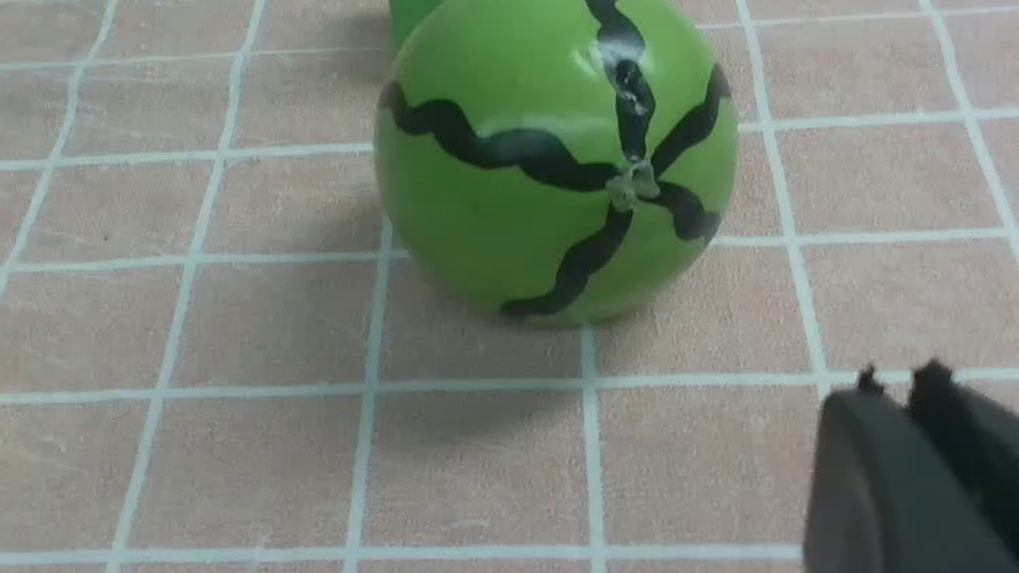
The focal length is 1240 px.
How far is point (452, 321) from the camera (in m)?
0.29
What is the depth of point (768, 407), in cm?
26.1
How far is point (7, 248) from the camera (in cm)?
32.7
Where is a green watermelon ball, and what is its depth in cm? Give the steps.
Pixel: (553, 113)
Edge pixels: (429, 16), (684, 270)
Apparent span = sqrt((684 - 429)**2 + (270 - 16)**2) = 360 px
True span ~ 7.3 cm
Distance = focal length * true span / apparent span = 1240 * 7.3 / 360 = 25.1 cm
